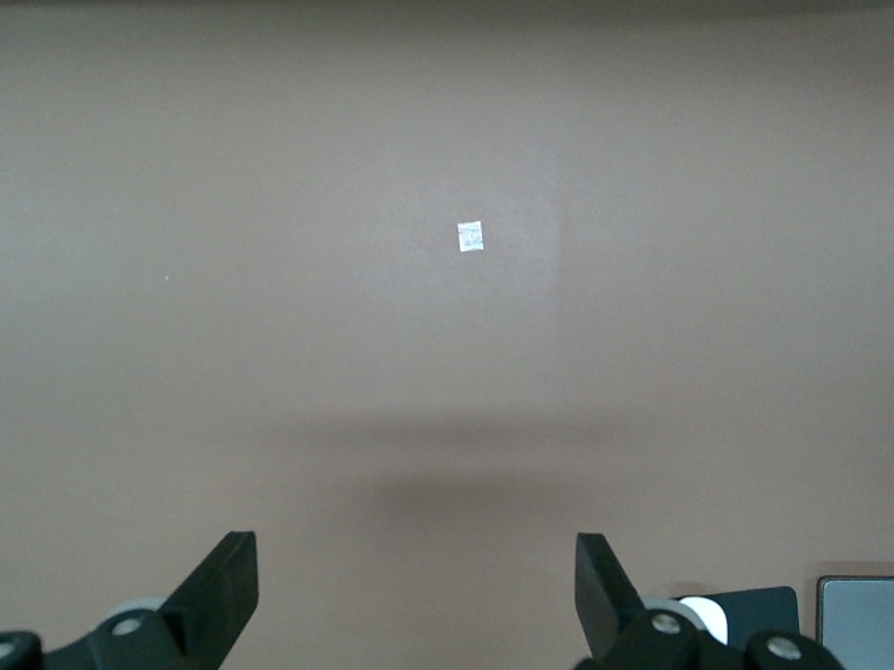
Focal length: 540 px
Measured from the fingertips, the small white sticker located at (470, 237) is 17 inches away.
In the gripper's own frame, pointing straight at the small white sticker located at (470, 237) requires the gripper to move up.
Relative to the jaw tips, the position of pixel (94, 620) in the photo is lower.
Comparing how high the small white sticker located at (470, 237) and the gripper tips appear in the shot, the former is higher.
